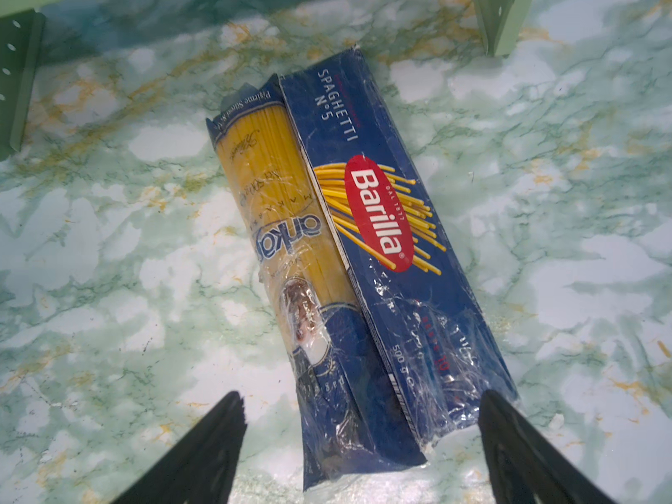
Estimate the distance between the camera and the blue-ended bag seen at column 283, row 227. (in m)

0.204 m

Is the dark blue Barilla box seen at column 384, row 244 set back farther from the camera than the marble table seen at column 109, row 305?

No

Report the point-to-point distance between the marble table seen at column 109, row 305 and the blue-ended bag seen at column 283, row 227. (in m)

0.182 m

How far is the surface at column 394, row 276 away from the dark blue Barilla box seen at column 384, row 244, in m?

0.020 m

